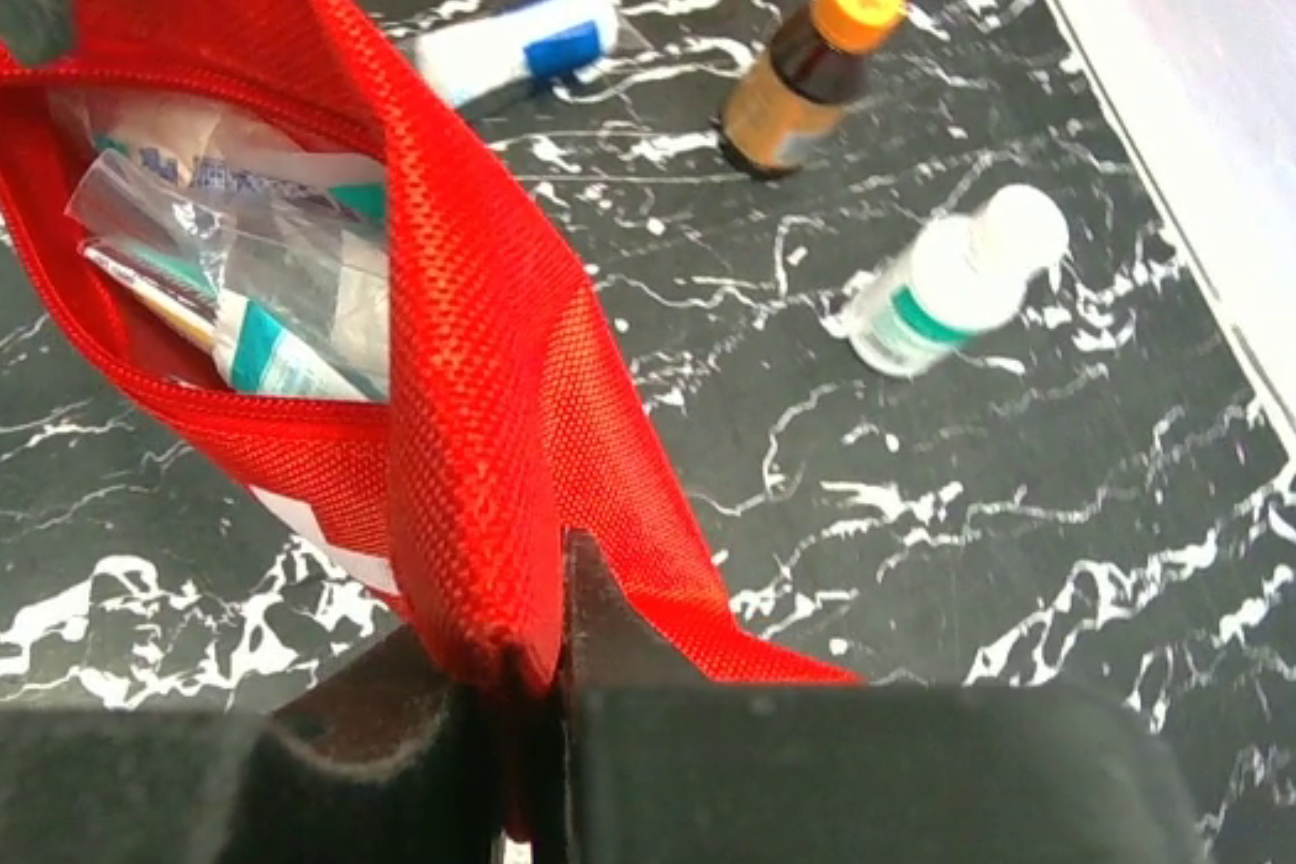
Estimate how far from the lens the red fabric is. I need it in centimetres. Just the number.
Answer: 9.1
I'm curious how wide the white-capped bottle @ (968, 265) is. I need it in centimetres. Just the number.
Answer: 4.6
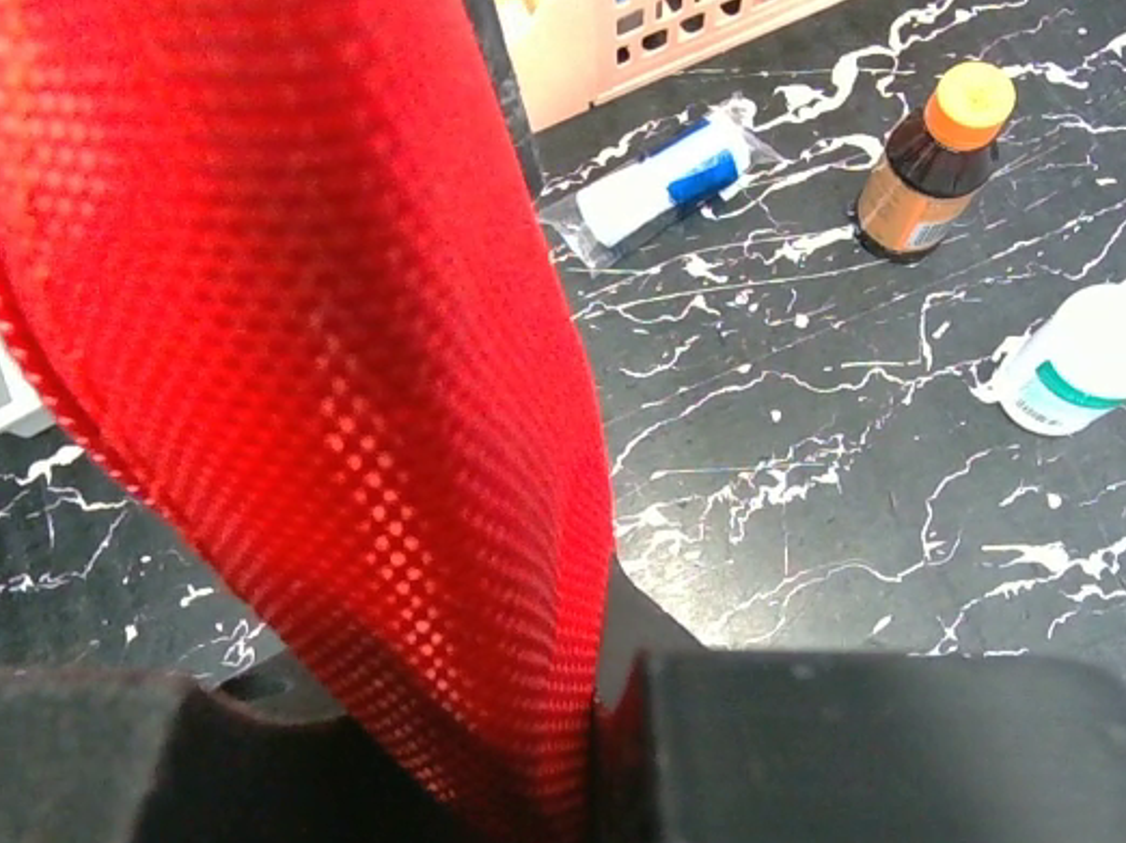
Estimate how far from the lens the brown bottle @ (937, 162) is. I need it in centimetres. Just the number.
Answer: 33.7
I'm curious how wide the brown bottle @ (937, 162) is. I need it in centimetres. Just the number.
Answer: 4.1
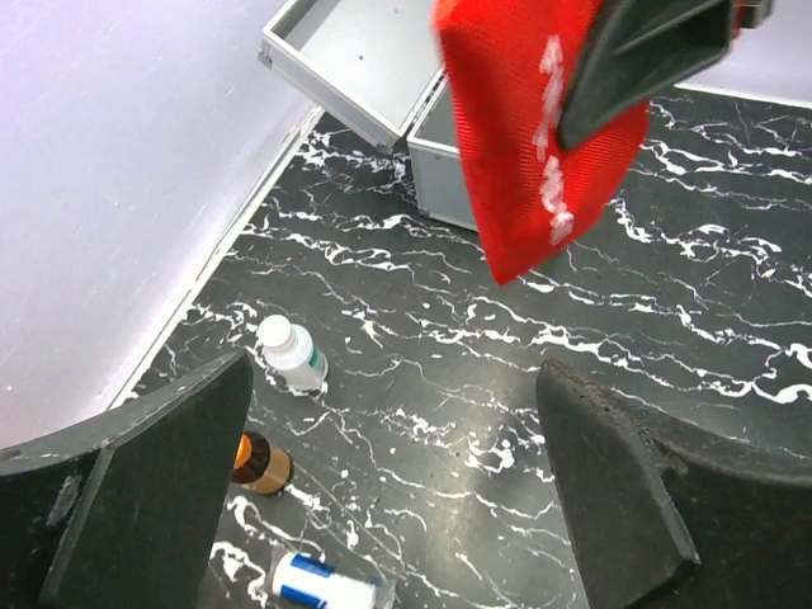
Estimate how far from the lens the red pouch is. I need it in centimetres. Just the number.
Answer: 18.0
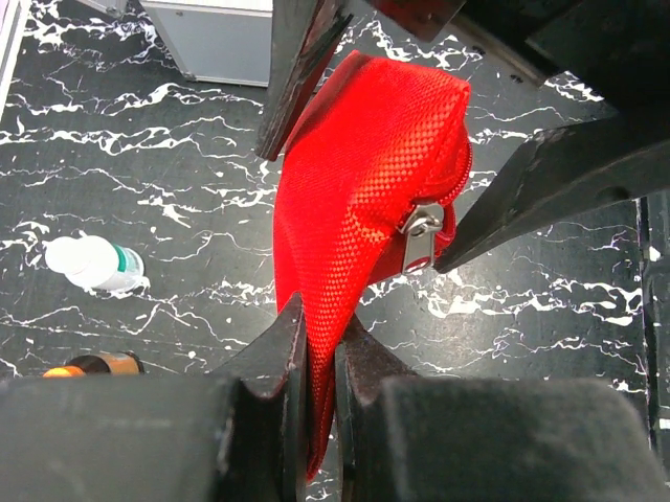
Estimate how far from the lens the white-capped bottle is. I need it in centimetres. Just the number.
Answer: 34.3
